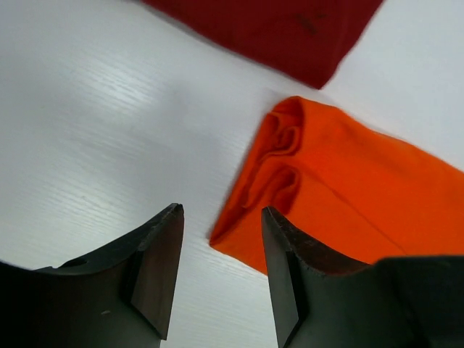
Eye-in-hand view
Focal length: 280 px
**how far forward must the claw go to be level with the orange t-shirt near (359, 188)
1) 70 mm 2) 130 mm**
1

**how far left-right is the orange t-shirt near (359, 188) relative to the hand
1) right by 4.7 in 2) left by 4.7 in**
1

